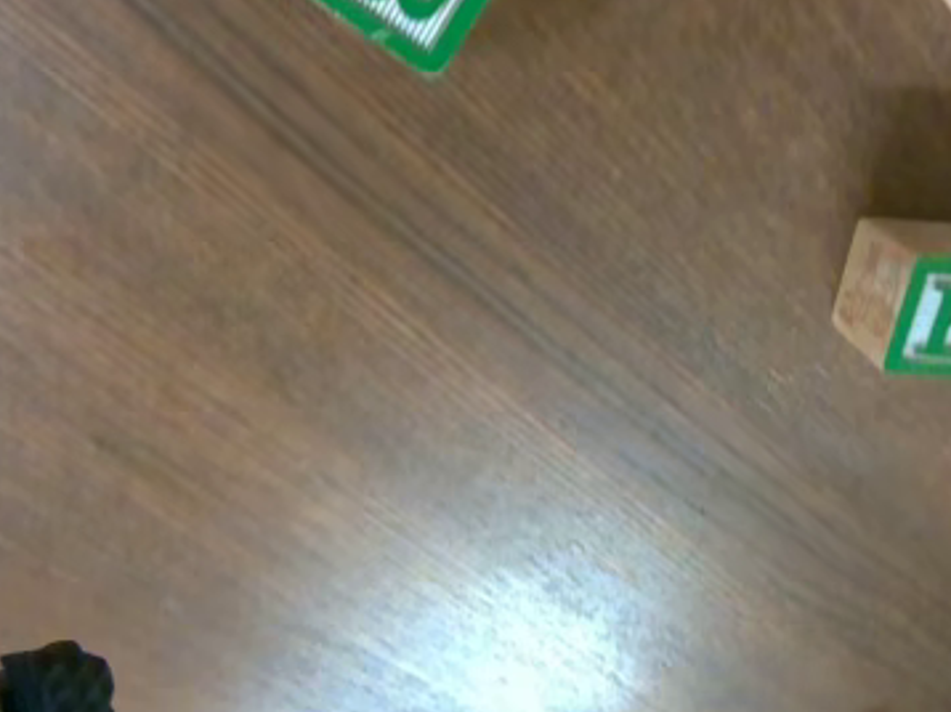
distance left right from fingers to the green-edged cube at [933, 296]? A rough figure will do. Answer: right 9 cm
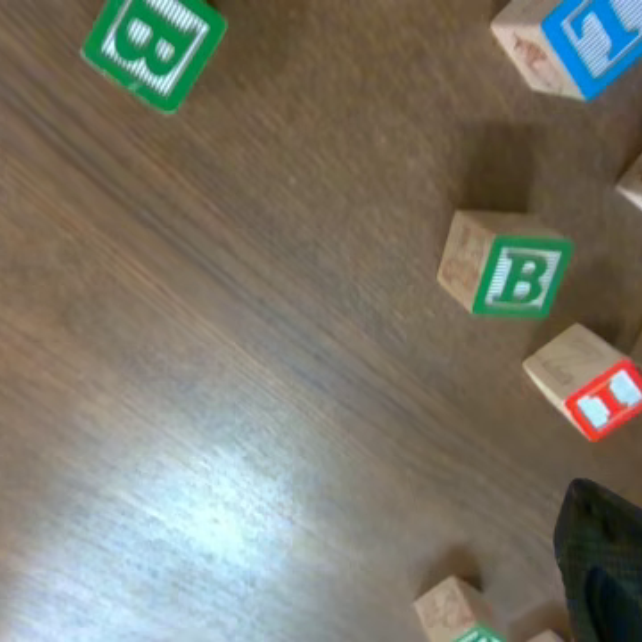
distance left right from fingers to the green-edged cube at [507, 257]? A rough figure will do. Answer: right 9 cm
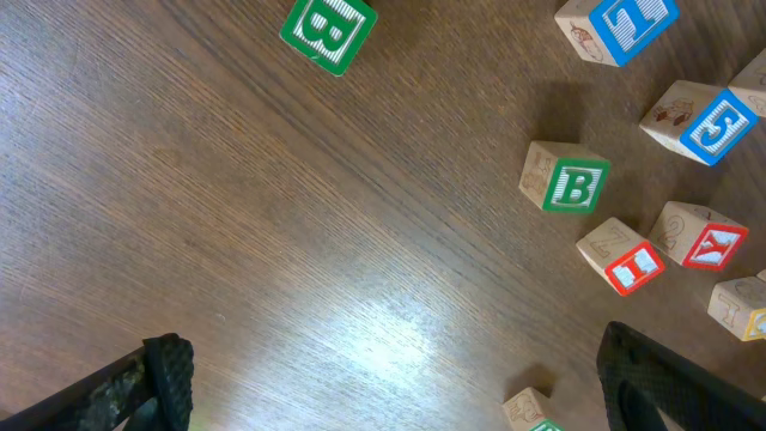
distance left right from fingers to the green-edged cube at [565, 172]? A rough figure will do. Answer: right 9 cm
